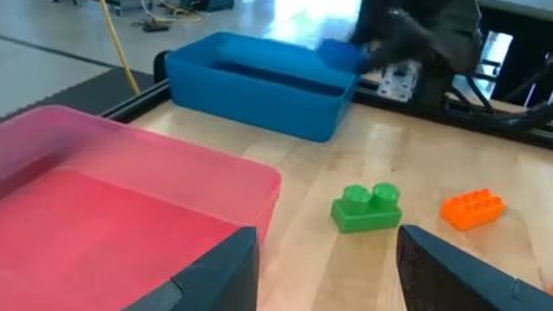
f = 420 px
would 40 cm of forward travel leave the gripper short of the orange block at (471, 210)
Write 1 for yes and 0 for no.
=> 0
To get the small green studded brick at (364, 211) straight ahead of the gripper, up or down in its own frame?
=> down
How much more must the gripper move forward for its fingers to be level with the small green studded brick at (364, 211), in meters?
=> 0.275
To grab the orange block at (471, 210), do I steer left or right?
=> right
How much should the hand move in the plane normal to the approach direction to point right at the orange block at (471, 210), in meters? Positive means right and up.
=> (0.181, -0.125)
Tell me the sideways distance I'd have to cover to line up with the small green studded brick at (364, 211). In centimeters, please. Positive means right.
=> 6.5
